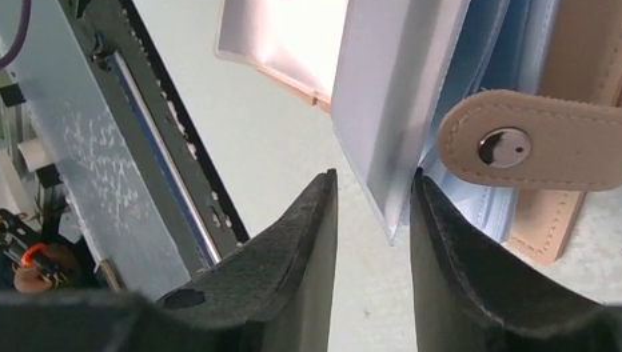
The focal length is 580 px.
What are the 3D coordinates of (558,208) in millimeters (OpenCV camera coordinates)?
(63, 8, 141)

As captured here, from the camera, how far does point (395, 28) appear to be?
0.130 metres

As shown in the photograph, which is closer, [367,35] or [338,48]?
[367,35]

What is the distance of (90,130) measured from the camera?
554 mm

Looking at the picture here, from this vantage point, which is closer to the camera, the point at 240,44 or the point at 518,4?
the point at 518,4

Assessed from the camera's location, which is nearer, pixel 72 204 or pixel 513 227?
pixel 513 227

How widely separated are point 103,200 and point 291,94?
1.458 feet

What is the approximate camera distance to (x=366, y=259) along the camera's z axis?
9.44 inches

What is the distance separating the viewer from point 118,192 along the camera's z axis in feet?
1.823

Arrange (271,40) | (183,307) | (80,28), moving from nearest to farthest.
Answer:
(183,307) < (271,40) < (80,28)

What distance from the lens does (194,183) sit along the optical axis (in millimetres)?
377

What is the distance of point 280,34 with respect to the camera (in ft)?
0.663

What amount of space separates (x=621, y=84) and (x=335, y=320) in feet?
0.655

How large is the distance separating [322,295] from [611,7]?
81 mm

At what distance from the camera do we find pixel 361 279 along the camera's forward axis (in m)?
0.249

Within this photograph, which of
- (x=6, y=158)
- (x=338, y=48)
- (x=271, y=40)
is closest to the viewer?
(x=338, y=48)

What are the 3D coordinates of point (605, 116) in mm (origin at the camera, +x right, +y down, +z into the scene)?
(54, -11, 100)

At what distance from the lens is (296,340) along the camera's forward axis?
0.078m

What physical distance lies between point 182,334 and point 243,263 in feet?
0.163

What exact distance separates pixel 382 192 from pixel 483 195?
0.027 metres

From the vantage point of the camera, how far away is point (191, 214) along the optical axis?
406mm

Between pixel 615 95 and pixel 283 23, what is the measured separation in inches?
4.63

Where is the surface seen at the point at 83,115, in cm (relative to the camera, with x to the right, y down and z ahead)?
(-20.7, -5.7, 55.3)
